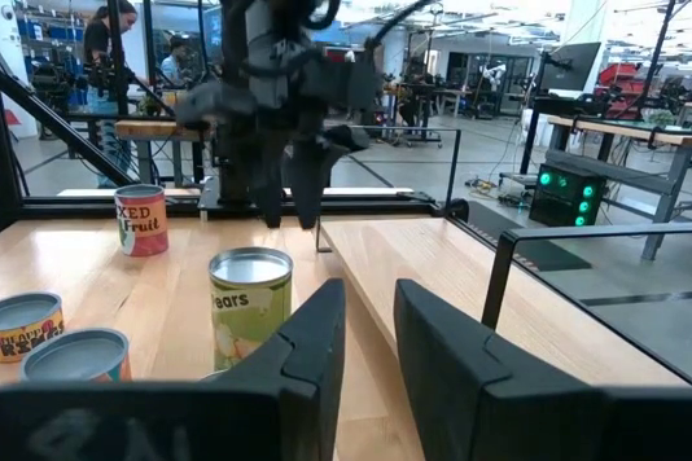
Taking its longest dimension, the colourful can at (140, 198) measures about 96 millimeters.
